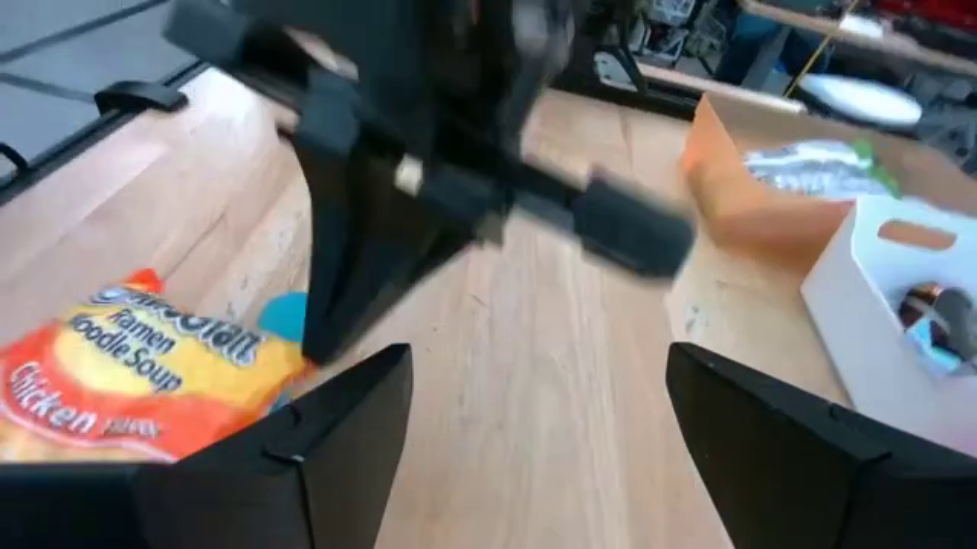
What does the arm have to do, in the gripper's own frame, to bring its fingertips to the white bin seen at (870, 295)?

22.9 cm to the right; 6.4 cm down; 19.0 cm forward

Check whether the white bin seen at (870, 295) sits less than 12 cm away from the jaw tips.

no

